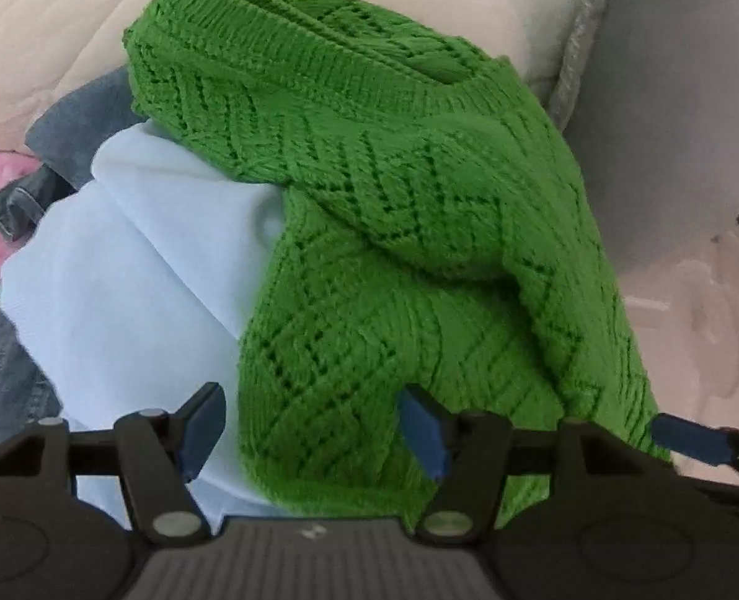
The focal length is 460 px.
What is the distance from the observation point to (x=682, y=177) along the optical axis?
12.65 inches

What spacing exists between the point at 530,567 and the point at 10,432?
0.27m

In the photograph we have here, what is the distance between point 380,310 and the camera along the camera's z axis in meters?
0.18

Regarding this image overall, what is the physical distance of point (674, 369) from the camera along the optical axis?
415mm

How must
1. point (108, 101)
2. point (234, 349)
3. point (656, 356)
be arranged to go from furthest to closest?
1. point (656, 356)
2. point (108, 101)
3. point (234, 349)

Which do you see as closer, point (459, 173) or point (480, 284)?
point (459, 173)

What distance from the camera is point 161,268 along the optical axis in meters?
0.18

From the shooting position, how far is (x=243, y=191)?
19.0 cm

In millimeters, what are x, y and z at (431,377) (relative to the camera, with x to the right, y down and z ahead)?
(24, 29, 173)

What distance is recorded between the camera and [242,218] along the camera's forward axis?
0.18 m

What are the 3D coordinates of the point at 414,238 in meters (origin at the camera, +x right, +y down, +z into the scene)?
(0.019, -0.026, 0.194)

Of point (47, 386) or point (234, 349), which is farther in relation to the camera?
point (47, 386)

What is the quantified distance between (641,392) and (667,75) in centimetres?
21.2

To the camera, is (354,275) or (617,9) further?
(617,9)

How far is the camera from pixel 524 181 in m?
0.19

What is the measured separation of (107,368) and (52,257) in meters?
0.07

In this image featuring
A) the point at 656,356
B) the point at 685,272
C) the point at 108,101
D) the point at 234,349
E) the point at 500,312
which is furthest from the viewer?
the point at 685,272

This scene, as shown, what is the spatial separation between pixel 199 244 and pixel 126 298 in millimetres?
39

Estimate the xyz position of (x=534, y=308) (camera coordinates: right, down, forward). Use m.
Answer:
(0.073, 0.004, 0.197)

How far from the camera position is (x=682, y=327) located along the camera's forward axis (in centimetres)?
44.6

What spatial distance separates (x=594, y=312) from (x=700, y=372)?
35.1cm

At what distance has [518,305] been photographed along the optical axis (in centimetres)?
21.3

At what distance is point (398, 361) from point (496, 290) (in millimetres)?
68
